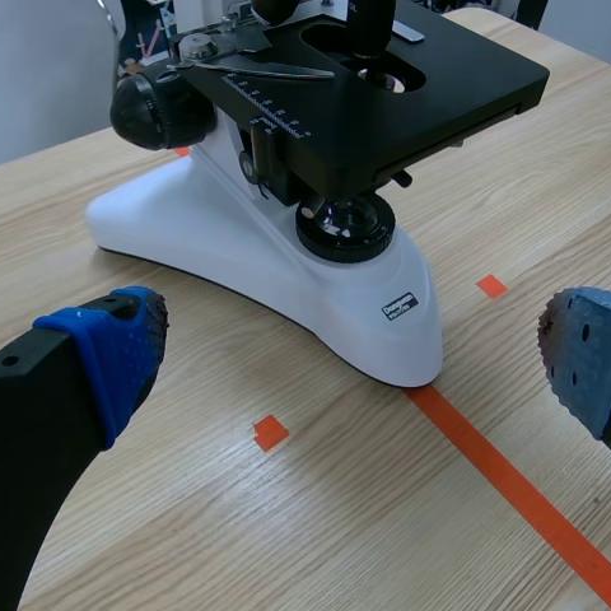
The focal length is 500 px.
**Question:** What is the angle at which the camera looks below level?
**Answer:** around 51 degrees

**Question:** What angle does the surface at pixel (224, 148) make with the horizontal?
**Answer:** around 84 degrees

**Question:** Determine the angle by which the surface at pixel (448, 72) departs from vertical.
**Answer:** around 88 degrees

